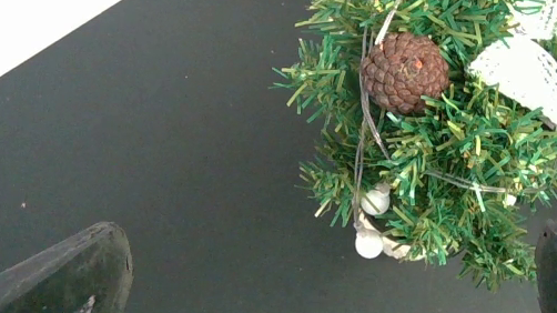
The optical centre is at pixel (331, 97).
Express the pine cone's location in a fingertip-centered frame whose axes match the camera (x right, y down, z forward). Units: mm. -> (32, -45, 97)
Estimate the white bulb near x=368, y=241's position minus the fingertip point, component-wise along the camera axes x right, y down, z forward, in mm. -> (19, 45, 140)
